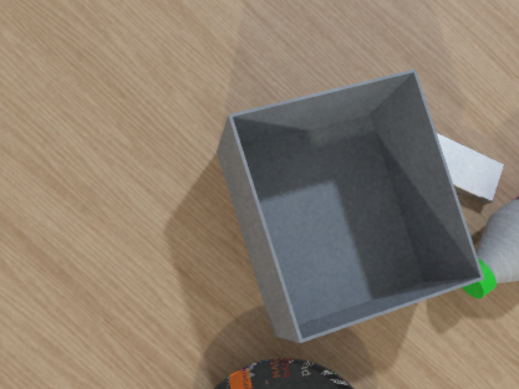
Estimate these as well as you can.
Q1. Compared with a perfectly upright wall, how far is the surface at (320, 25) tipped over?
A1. 90°

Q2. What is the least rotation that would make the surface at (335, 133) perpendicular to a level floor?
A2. 90°

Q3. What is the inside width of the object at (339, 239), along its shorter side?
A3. 4.9 inches

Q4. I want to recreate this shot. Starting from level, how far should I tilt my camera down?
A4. 75°

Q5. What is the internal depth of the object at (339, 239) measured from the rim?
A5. 3.3 inches

